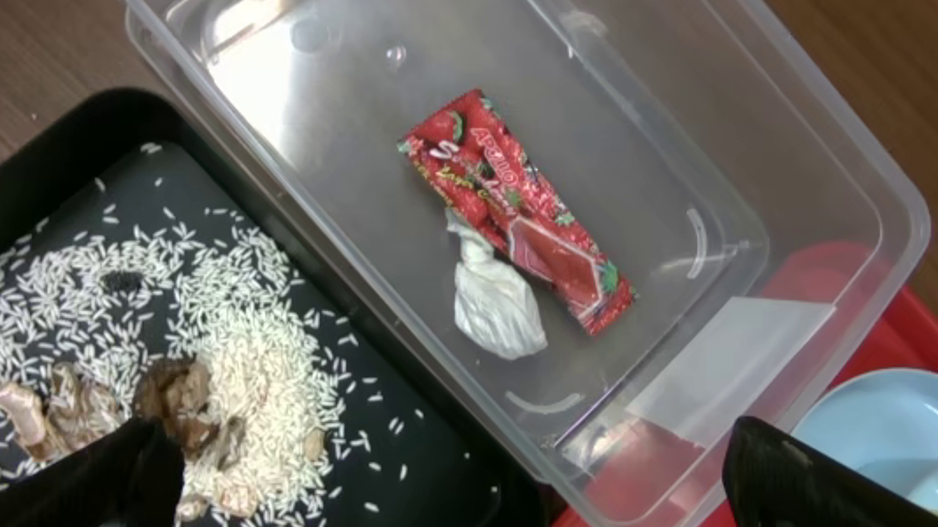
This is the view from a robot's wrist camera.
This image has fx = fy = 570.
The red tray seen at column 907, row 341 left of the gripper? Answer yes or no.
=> no
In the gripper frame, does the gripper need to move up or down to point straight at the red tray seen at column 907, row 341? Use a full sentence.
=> In gripper coordinates, pointing straight at the red tray seen at column 907, row 341 requires the gripper to move down.
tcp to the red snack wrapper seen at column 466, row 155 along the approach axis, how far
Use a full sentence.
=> Moving straight along its axis, the tool tip reaches the level of the red snack wrapper seen at column 466, row 155 after 200 mm.
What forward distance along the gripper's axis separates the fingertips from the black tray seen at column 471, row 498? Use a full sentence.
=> Along the tool axis, the black tray seen at column 471, row 498 sits beyond the tool tip by 126 mm.
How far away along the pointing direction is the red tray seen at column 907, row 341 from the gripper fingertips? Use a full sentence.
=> Projected onto the approach axis, the distance from the fingertips to the red tray seen at column 907, row 341 comes to 208 mm.
